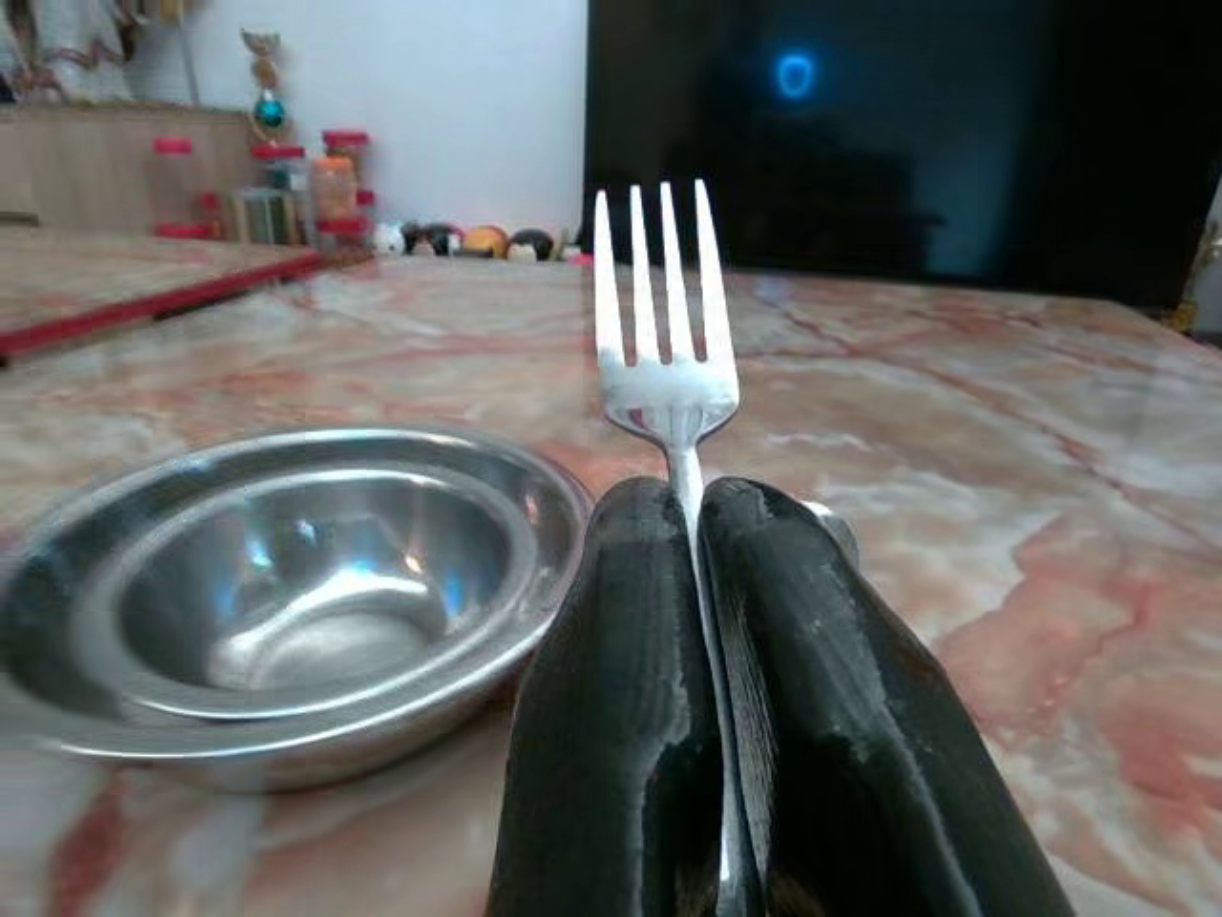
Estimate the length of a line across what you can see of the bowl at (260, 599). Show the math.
True size ≈ 12.3 cm
Opposite edges: (72, 637), (534, 544)
Size in the image = √((534 - 72)² + (637 - 544)²) = 471 px
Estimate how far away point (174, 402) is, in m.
0.464
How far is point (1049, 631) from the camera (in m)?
0.266
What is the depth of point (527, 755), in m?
0.062
